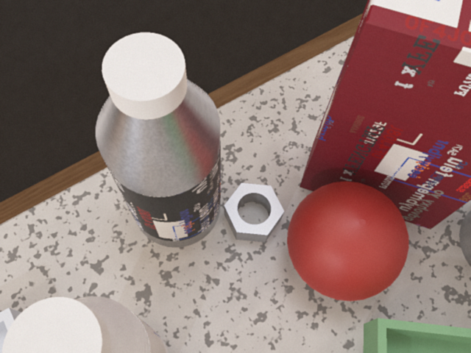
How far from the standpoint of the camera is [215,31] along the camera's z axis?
882 millimetres

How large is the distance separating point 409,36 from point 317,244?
0.377ft

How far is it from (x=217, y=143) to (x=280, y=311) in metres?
0.126

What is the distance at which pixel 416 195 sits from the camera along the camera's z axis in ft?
0.914

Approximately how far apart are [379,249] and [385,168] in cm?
4.7

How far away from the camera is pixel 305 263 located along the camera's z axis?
10.11 inches

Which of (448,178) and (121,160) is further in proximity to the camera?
(448,178)

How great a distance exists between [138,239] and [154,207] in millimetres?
78

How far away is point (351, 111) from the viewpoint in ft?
0.745

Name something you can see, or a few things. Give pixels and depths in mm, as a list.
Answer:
- ball (347, 241): 243 mm
- nut (260, 198): 308 mm

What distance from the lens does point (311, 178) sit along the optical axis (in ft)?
0.999

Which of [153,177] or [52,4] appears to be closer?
[153,177]

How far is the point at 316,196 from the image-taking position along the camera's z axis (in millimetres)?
264

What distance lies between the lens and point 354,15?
3.740ft

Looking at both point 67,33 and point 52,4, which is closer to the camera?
point 52,4

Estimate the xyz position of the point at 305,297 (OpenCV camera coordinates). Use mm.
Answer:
(43, 73, 295)

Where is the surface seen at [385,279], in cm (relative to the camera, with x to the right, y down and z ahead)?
(7.7, 5.3, 25.1)

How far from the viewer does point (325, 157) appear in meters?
0.275
